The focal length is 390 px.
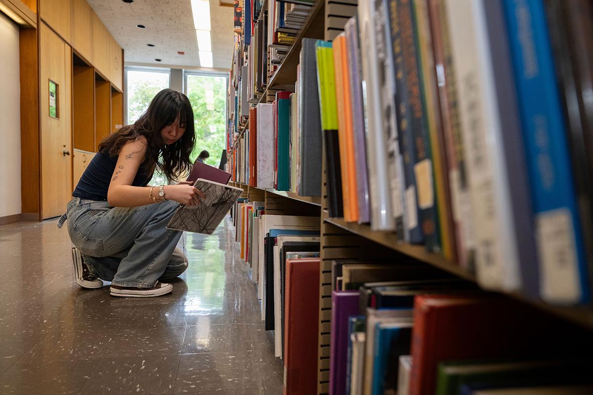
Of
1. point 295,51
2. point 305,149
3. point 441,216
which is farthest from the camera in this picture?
point 295,51

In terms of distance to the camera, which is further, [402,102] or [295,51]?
[295,51]

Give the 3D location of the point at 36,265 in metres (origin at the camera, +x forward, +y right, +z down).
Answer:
(2.20, -1.46, 0.39)

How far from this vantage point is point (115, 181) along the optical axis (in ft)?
5.09

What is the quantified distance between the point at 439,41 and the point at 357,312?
39 centimetres

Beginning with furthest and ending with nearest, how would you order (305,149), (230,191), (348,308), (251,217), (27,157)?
(27,157)
(251,217)
(230,191)
(305,149)
(348,308)

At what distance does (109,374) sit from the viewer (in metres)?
0.99

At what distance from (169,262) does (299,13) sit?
1.45 metres

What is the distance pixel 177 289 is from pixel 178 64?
811 centimetres

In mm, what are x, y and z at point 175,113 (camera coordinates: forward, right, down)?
(1620, -502, -350)

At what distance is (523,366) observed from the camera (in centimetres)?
33

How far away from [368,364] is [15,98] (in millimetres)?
5310

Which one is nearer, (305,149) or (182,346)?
(305,149)

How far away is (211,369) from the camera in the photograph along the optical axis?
102 centimetres

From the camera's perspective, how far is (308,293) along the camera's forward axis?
2.67 ft

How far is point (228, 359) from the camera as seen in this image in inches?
42.6

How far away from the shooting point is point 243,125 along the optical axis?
8.85ft

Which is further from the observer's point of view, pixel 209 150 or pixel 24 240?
pixel 209 150

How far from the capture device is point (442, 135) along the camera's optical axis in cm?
33

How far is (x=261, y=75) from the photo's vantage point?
5.30ft

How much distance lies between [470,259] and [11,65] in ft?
17.8

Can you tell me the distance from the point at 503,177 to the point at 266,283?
94cm

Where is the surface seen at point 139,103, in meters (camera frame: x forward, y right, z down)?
(9.09, -3.66, -2.19)
